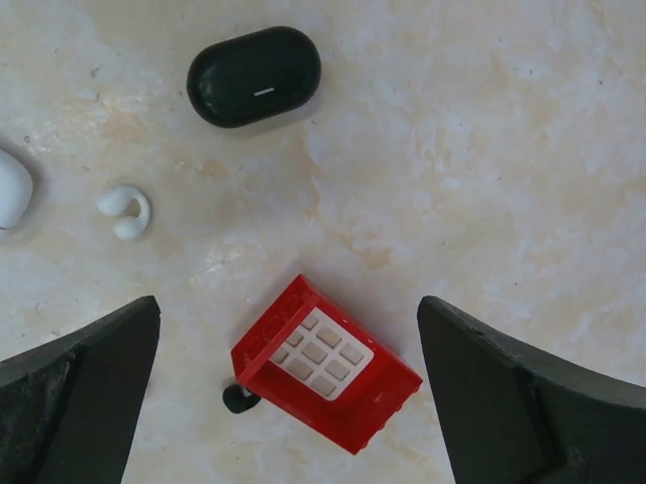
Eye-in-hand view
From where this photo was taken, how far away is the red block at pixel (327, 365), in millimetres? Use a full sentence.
The distance from the camera to the red block at pixel (327, 365) is 282 mm.
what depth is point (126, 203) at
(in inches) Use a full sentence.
Point (126, 203) lies at roughly 8.4 in from the camera.
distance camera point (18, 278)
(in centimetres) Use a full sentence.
The distance from the camera to point (18, 278) is 21.6 cm.
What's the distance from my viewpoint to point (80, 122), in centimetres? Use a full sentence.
The camera sees point (80, 122) at a depth of 20.7 cm.
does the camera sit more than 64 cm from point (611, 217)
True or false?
false
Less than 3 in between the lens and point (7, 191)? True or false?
false
